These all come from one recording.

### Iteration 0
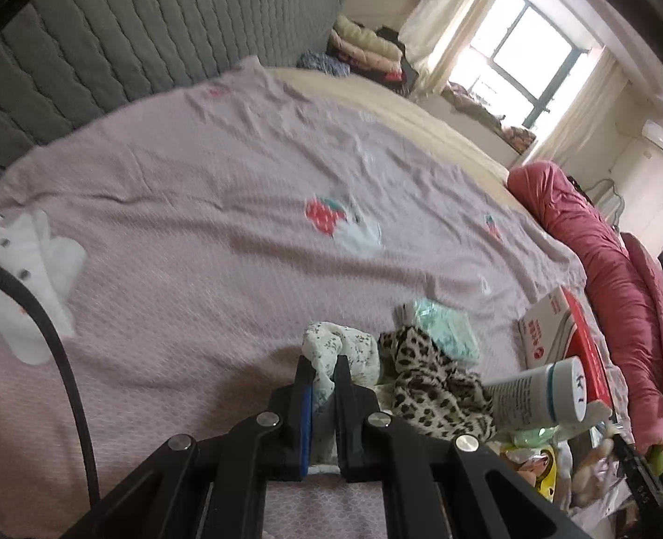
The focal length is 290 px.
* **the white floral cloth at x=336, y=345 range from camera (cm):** 12.0
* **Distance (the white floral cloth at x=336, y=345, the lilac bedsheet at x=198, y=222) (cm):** 13.6
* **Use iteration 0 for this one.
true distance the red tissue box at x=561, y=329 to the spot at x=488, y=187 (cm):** 69.5

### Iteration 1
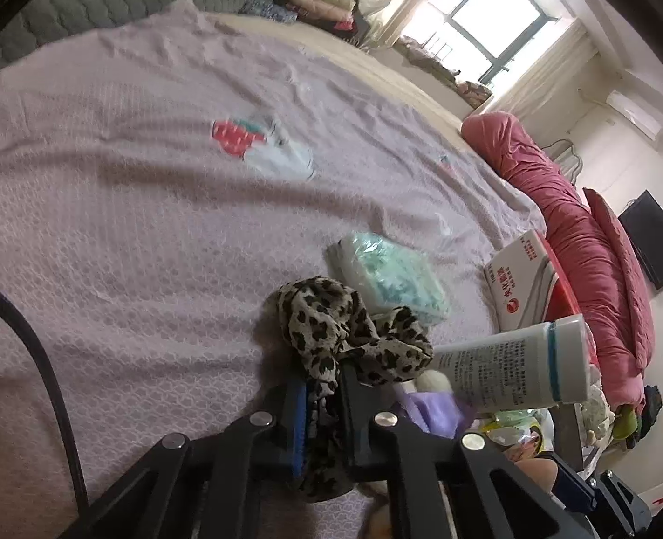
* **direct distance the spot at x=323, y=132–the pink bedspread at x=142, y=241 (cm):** 23.8
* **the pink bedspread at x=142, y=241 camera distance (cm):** 10.5
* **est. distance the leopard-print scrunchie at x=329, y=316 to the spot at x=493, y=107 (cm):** 327.9

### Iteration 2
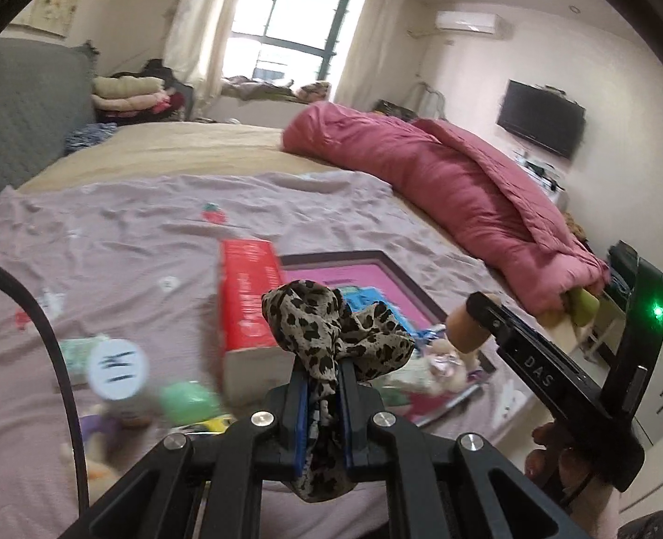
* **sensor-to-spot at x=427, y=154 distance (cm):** 88.9

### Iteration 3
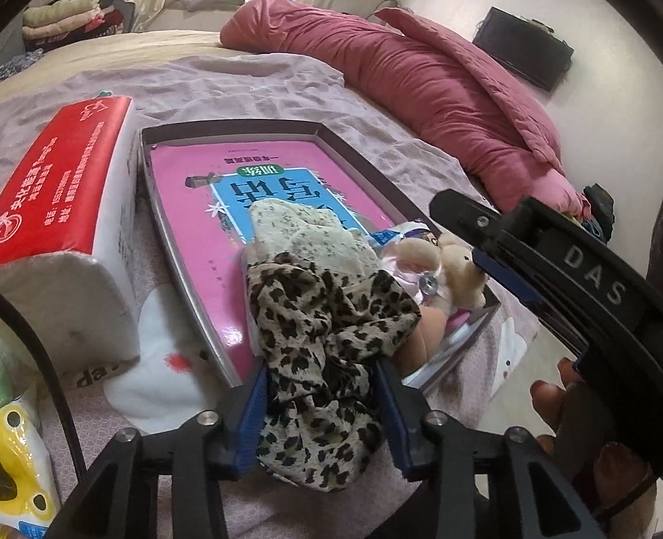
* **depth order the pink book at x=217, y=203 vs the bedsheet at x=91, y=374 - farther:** pink book
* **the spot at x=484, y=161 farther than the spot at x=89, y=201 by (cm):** 41.2
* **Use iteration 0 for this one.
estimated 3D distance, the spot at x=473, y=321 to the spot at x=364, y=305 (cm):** 14.5
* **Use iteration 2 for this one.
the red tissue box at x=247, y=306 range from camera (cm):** 25.5
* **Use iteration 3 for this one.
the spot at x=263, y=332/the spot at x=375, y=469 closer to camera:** spot at x=263, y=332
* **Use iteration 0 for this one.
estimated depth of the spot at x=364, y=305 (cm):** 21.3
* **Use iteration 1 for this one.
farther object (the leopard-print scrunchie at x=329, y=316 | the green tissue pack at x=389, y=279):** green tissue pack
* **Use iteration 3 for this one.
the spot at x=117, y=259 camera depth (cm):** 9.4
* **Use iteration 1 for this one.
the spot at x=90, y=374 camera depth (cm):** 6.8
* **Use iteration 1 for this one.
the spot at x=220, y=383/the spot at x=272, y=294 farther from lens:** spot at x=272, y=294
